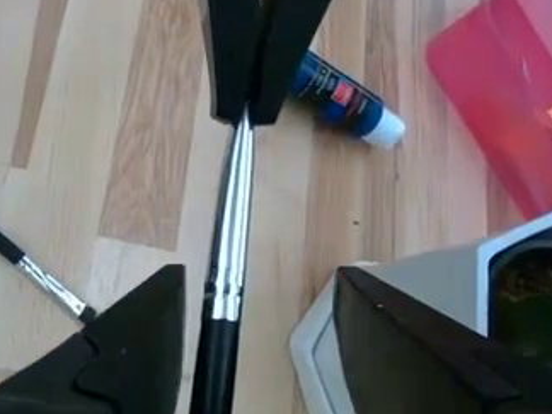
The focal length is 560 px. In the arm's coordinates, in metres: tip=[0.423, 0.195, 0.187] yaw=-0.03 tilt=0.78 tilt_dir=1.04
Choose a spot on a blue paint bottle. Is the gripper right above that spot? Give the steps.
Blue paint bottle: at (351, 108)
Going straight down, the gripper lands at: (61, 334)
Offset right in the picture ~ 0.172 m
Offset up in the picture ~ 0.148 m
Picture right, in the arm's axes = (cos(yaw), sin(yaw)) = (cos(-0.03), sin(-0.03)) = (1.000, -0.030)
Picture up, in the arm's axes = (-sin(yaw), cos(yaw)) = (0.030, 1.000)
Move = offset right * picture right + offset up * picture up = 0.172 * (1.000, -0.030) + 0.148 * (0.030, 1.000) = (0.176, 0.143) m
Goal = tip + move = (0.423, 0.195) + (0.176, 0.143) = (0.599, 0.338) m
Length of the move = sqrt(0.176**2 + 0.143**2) = 0.227 m
Lined up (within 0.02 m)? 0.227 >= 0.02, so no
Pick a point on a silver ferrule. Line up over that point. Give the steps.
Silver ferrule: at (227, 273)
Going straight down, the gripper lands at: (61, 334)
Offset right in the picture ~ -0.015 m, after correcting for the viewing angle (in raw pixels, the point is right of the landing spot)
Offset up in the picture ~ -0.001 m
Picture right, in the arm's axes = (cos(yaw), sin(yaw)) = (cos(-0.03), sin(-0.03)) = (1.000, -0.030)
Picture up, in the arm's axes = (-sin(yaw), cos(yaw)) = (0.030, 1.000)
Move = offset right * picture right + offset up * picture up = -0.015 * (1.000, -0.030) + (-0.001) * (0.030, 1.000) = (-0.015, -0.001) m
Goal = tip + move = (0.423, 0.195) + (-0.015, -0.001) = (0.408, 0.194) m
Length of the move = sqrt((-0.015)**2 + (-0.001)**2) = 0.015 m
Lined up to begin with (within 0.02 m)? 0.015 < 0.02, so yes
